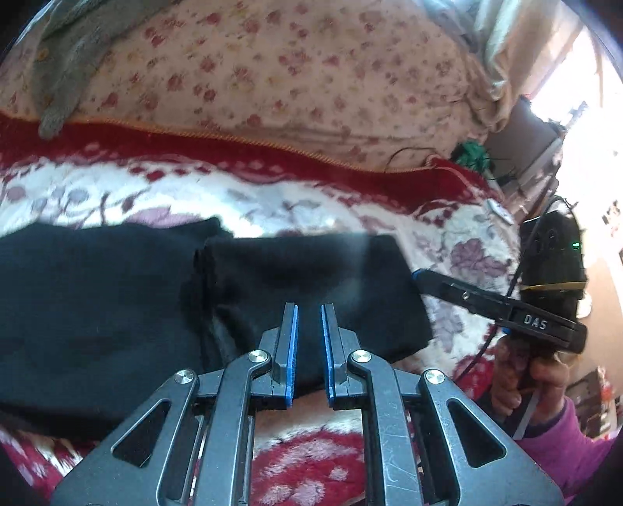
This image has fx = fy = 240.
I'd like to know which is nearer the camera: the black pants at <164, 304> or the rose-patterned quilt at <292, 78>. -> the black pants
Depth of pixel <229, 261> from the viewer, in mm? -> 149 millimeters
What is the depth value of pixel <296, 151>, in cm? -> 42.9 centimeters
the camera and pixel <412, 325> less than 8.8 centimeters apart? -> no
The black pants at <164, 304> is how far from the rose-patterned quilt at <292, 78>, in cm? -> 42.7 centimeters
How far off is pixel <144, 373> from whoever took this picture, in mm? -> 105 millimeters
